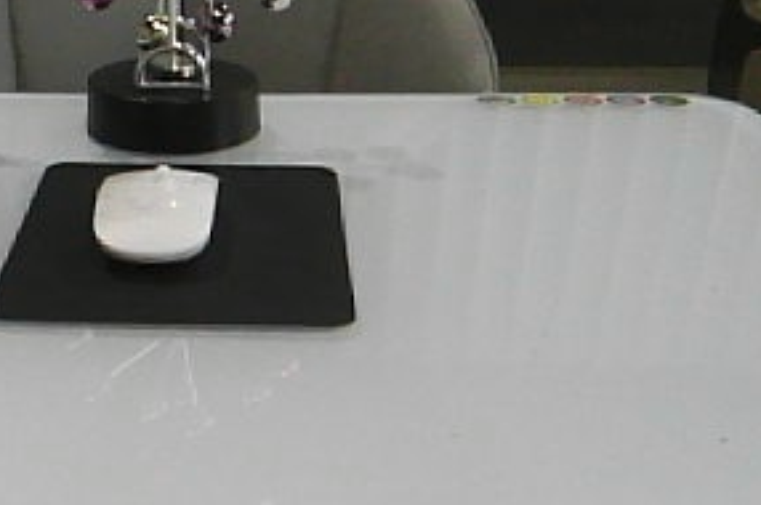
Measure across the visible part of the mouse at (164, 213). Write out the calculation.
Real span ≈ 5.6 cm
Edge pixels: (94, 213), (211, 213)
Span in the image = 211 - 94 = 117 px
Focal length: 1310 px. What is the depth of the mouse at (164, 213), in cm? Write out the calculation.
Depth = focal length * real span / span in the image = 1310 * 5.6 / 117 = 62.7 cm
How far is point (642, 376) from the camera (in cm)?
53.2
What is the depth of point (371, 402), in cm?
51.1
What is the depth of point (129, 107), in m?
0.761
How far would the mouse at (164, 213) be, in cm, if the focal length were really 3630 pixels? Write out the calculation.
Depth = focal length * real span / span in the image = 3630 * 5.6 / 117 = 173.7 cm
